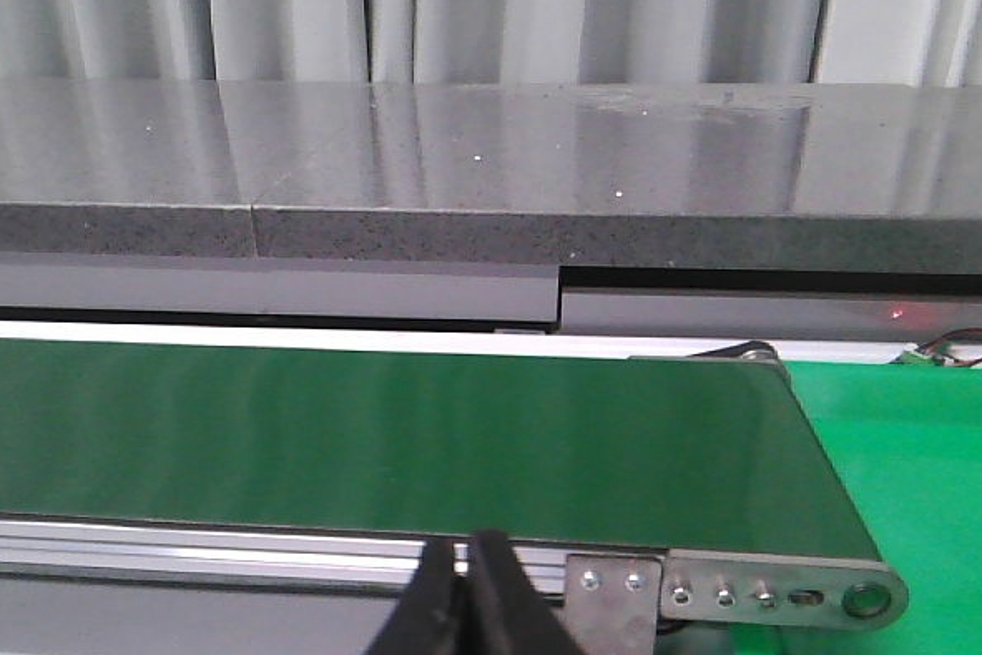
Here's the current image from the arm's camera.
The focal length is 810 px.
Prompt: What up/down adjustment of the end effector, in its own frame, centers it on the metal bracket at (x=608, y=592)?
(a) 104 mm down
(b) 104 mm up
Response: (a) 104 mm down

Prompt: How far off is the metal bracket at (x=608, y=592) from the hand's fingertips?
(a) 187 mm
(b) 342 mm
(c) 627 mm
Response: (a) 187 mm

